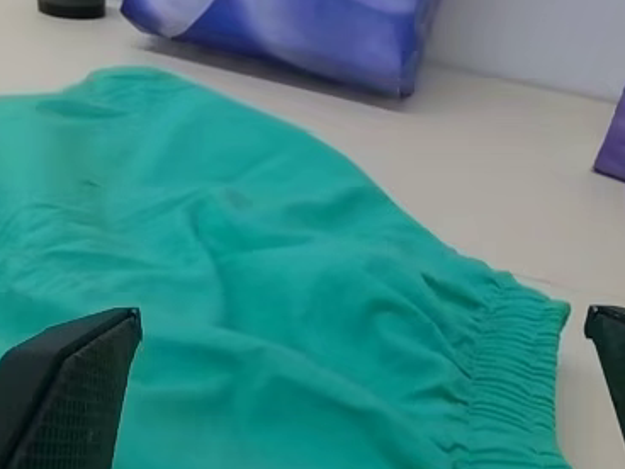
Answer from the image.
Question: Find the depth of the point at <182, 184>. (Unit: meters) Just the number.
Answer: 0.331

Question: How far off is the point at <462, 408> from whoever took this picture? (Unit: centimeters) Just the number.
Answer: 20.9

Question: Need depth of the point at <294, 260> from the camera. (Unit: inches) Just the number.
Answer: 9.9

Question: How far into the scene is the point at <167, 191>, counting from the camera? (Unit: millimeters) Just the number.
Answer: 320

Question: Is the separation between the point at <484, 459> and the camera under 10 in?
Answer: yes

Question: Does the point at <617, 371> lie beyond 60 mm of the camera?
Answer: yes

